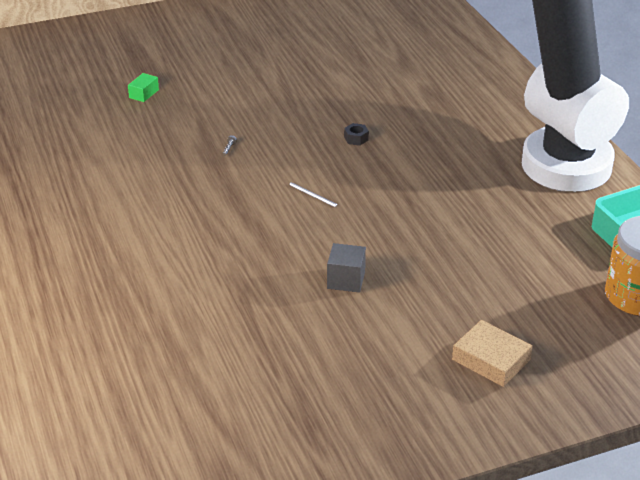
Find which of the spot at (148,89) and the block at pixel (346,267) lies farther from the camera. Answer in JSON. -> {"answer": "spot at (148,89)"}
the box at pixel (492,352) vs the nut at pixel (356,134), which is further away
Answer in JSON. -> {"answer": "nut"}
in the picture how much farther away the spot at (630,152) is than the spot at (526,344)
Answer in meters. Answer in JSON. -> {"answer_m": 2.05}
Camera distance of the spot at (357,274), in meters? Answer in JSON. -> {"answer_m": 1.52}
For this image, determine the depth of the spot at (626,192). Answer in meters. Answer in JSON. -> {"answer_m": 1.63}
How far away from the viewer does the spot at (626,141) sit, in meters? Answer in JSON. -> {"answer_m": 3.52}
